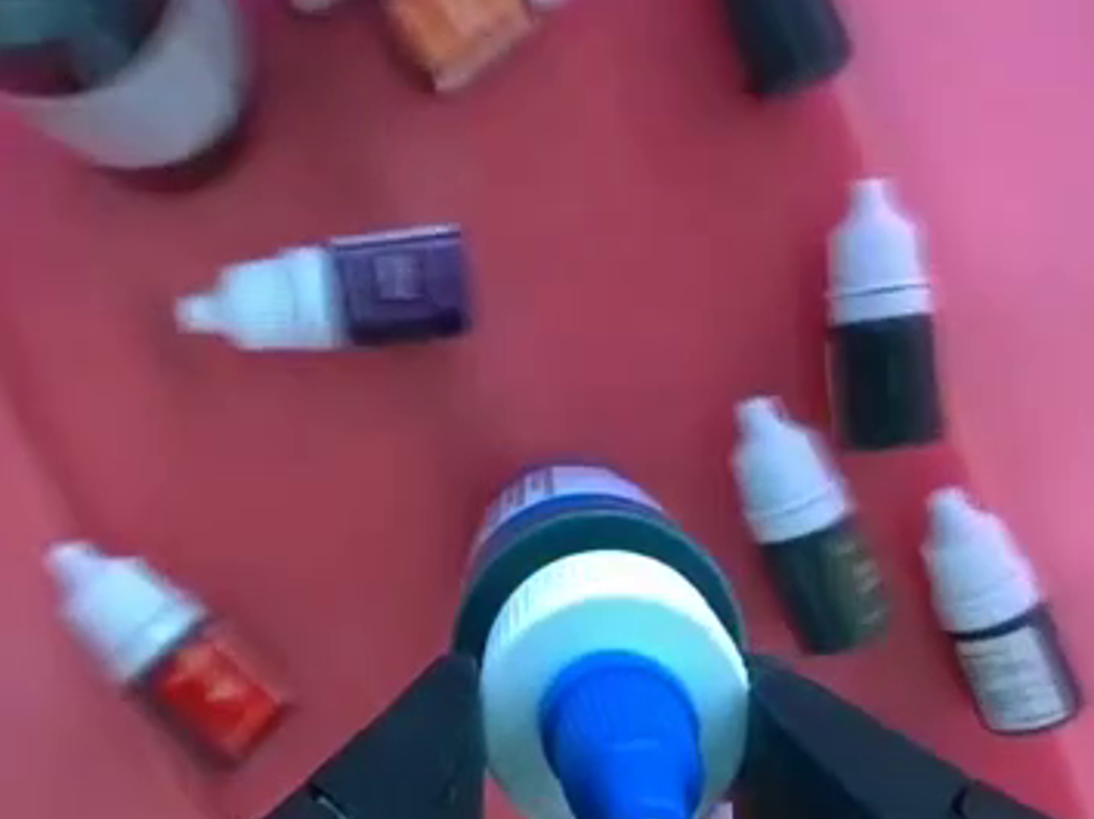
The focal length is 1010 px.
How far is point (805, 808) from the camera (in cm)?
8.4
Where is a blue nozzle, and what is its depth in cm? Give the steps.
Position in the image: (619, 718)
Opposite edges: (556, 772), (701, 754)
Apparent size = sqrt((701 - 556)^2 + (772 - 754)^2) = 146 px
Real size: about 1.3 cm
Distance = focal length * real size / apparent size = 1010 * 1.3 / 146 = 9.0 cm
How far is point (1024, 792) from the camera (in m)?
0.21
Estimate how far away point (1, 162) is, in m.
0.18
